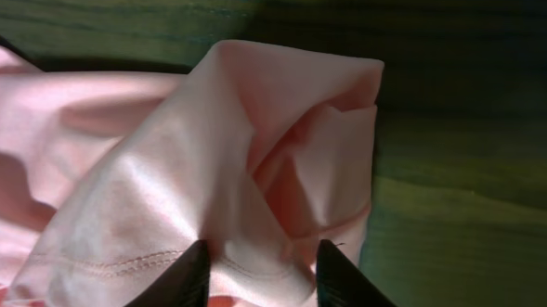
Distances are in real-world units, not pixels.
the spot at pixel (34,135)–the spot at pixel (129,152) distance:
70 mm.
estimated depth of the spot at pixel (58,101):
124 mm.
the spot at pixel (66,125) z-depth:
123 mm.
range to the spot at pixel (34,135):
127 mm.
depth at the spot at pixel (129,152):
91 mm.
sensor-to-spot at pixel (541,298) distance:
140 mm.
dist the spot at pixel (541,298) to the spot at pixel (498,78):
105 mm.
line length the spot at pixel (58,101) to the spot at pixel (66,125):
12 mm.
